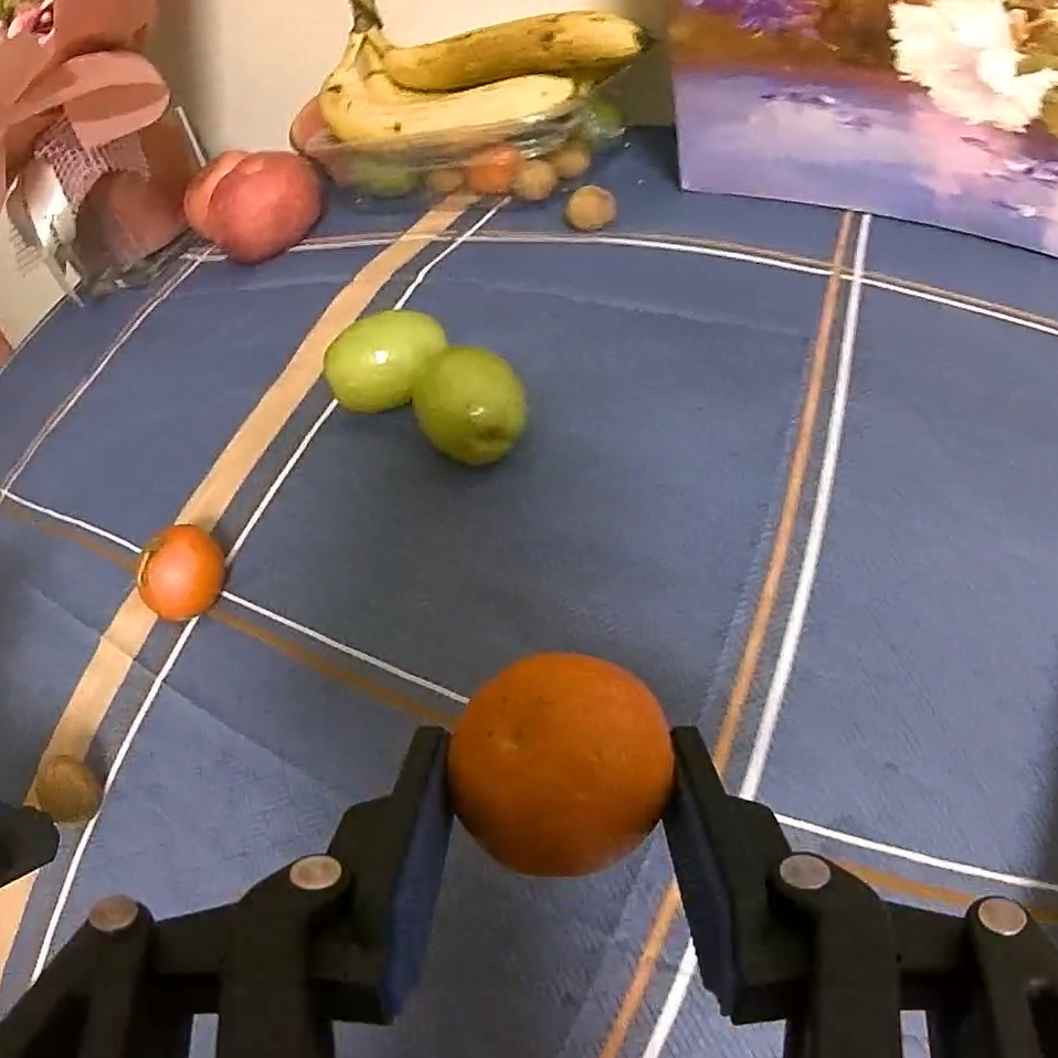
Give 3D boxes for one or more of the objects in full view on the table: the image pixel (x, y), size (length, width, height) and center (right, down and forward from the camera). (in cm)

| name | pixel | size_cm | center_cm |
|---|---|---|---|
| green plum | [469, 403] | [3.8, 3.5, 2.9] | [-2.0, -4.0, 23.7] |

